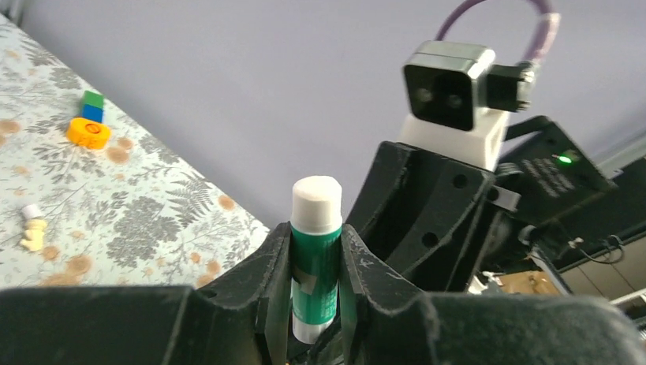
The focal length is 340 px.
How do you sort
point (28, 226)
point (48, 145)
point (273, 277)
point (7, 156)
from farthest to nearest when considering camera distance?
point (48, 145) > point (7, 156) > point (28, 226) > point (273, 277)

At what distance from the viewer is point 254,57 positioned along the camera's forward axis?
2.176 ft

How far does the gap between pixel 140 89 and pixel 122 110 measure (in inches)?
2.83

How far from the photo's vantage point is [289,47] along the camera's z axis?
643 mm

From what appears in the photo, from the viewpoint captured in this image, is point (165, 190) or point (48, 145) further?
point (165, 190)

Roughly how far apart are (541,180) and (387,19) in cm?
47.0

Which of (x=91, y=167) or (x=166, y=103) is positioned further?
(x=166, y=103)

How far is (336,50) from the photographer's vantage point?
2.073ft

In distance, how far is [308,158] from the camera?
2.479 ft

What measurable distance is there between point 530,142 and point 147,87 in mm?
744

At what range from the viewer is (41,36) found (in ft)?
2.320

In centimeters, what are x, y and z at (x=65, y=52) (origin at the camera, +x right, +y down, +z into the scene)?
(-55.1, -27.8, 71.8)

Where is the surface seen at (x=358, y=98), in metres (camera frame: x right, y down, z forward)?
(0.070, -0.166, 0.671)

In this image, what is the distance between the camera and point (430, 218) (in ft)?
0.551

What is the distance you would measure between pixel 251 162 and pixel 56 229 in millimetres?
388

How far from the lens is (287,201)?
825 mm

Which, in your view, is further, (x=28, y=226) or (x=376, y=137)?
(x=376, y=137)

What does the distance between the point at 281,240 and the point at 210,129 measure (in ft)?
2.283

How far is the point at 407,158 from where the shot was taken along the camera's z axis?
18.5cm

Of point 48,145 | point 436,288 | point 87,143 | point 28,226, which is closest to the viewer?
point 436,288

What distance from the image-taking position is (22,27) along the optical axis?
2.279 feet

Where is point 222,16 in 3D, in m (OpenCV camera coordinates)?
(-0.187, -0.311, 0.634)

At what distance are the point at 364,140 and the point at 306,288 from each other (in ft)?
1.968
